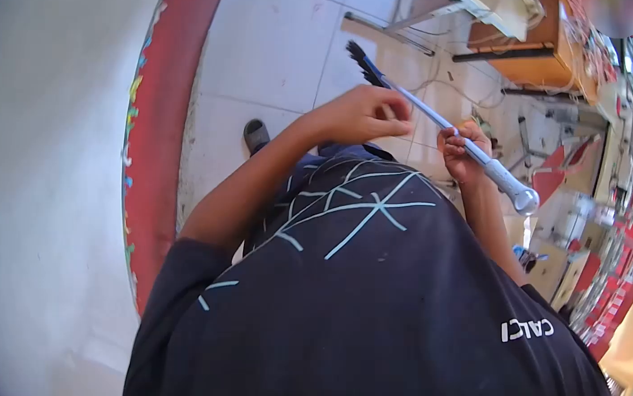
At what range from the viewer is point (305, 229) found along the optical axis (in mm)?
251

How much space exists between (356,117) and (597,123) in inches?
103.38

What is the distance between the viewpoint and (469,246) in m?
0.240

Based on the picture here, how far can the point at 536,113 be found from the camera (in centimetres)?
163.8

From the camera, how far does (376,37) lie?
1210 millimetres

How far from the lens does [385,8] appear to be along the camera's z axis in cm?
112.6

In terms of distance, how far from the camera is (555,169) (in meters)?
1.130

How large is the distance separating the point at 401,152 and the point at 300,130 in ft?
4.275

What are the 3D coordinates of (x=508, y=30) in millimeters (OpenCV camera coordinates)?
(660, -595, 661)

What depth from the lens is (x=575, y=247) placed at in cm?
186.4

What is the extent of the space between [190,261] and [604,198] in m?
2.796

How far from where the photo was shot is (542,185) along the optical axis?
1204 mm

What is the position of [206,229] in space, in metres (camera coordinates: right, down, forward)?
(-0.130, 0.038, 0.304)

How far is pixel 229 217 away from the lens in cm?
30.7

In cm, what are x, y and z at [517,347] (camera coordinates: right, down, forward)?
(13.6, 11.3, 13.6)
